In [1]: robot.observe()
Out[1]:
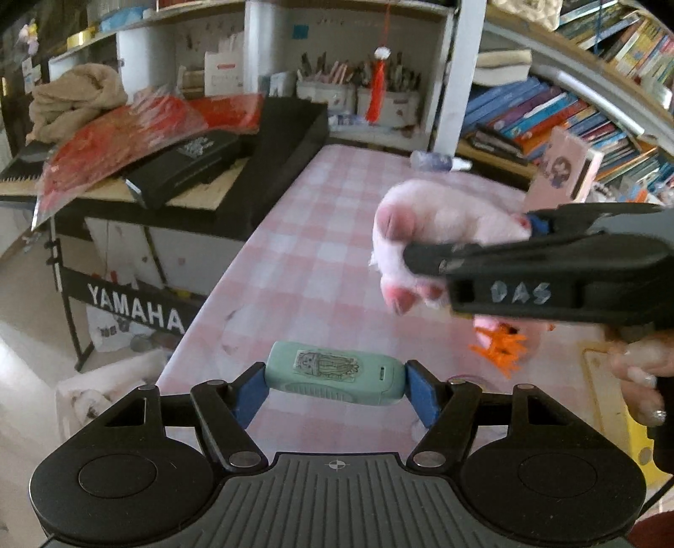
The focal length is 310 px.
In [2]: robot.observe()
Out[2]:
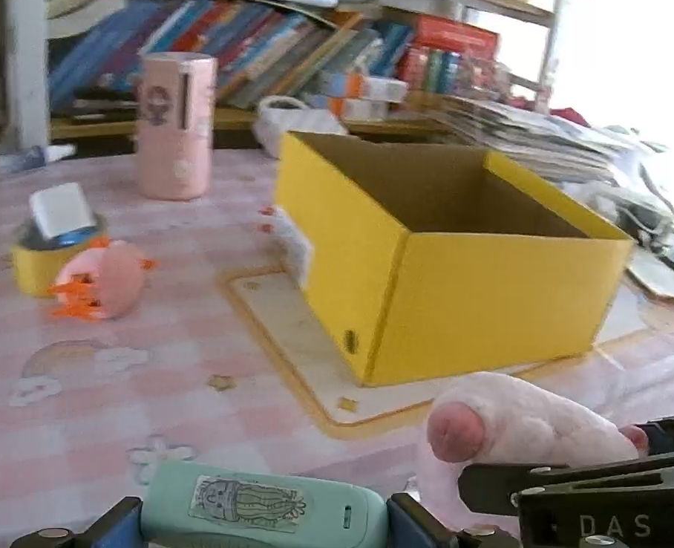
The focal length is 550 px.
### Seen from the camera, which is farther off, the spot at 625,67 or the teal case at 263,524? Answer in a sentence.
The more distant is the spot at 625,67.

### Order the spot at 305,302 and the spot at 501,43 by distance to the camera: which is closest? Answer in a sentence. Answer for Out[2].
The spot at 305,302 is nearer the lens.

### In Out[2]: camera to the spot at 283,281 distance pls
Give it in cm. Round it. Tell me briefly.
Looks like 48 cm.

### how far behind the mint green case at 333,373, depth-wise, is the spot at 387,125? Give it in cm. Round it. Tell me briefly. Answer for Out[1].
53 cm more distance.

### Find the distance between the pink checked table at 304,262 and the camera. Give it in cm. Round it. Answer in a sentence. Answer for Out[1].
Its depth is about 30 cm.

